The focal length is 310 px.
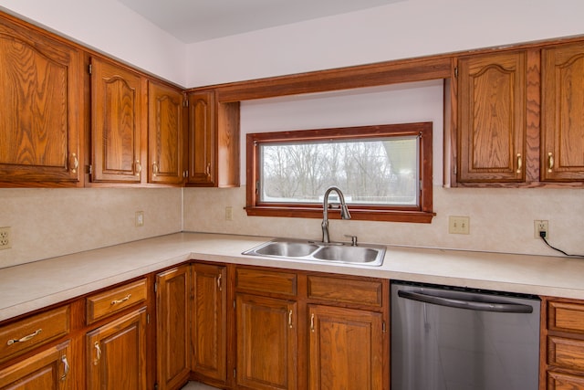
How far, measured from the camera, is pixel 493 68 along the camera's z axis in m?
1.72

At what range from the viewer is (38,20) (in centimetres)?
147

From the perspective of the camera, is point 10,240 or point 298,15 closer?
point 10,240

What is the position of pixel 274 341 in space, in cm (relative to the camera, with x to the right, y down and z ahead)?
(-11, 87, 185)

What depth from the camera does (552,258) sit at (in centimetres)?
184

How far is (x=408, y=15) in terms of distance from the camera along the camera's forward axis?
6.23 ft

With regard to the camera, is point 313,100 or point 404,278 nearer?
point 404,278

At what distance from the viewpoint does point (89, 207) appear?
2.04 metres

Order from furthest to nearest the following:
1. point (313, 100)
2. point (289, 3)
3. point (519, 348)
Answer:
1. point (313, 100)
2. point (289, 3)
3. point (519, 348)

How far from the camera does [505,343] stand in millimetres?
1421

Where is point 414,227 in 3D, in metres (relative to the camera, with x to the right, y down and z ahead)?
(0.85, 0.23, 2.16)

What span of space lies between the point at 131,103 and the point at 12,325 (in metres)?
1.35

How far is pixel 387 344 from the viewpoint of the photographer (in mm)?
1625

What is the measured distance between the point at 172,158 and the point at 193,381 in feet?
5.11

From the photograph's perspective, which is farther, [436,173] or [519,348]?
[436,173]

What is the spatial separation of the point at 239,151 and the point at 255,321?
138cm

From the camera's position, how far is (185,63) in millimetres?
2490

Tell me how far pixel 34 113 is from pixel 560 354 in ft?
8.60

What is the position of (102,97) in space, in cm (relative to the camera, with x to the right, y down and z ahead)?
(-109, -56, 178)

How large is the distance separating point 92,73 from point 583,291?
262 centimetres

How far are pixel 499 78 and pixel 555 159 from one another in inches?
20.5

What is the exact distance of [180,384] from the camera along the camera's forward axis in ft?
6.52

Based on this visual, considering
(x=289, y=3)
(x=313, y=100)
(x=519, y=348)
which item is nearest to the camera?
(x=519, y=348)
